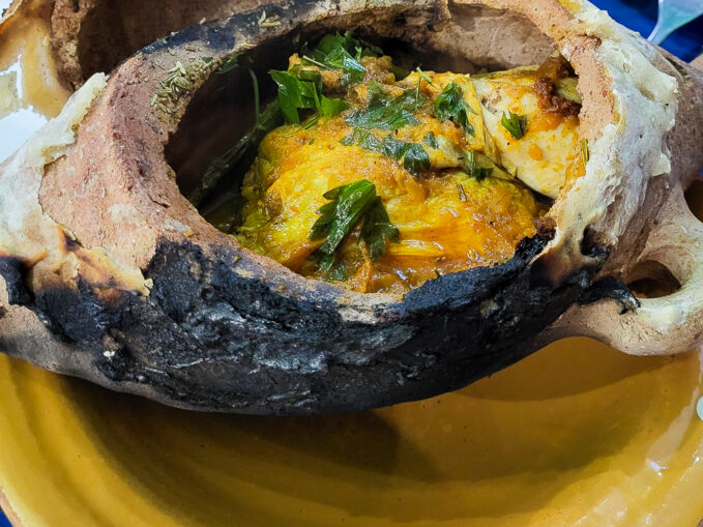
Question: Which object has the greater depth, point (x=357, y=18) or point (x=497, y=321)?
Answer: point (x=357, y=18)

Question: Looking at this photo, what's the depth of point (x=522, y=40)? Round it.
Answer: 0.40 metres

Question: What's the camera depth reading for the chicken piece located at (x=540, y=126)? Round it.
Answer: 0.37 metres

Question: Range to point (x=678, y=399)? Round it.
Answer: 0.36 metres

Question: How far from point (x=522, y=40) is the chicken piece located at (x=540, y=126)? Round it.
Answer: 0.05 metres

Question: Please determine how far apart point (x=497, y=321) and point (x=678, y=399) are. Round it.
Answer: 0.08 metres

